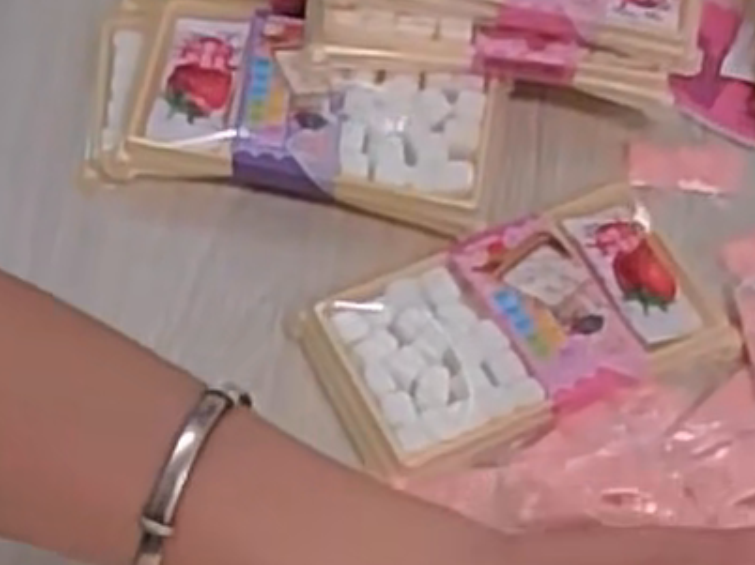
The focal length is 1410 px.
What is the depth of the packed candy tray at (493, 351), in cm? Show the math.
Endpoints: (334, 408), (683, 267)
Physical size ≈ 12.8 cm
Size in the image = √((683 - 334)² + (408 - 267)²) = 376 px
Depth = focal length · physical size / size in the image = 1410 · 12.8 / 376 = 48.0 cm
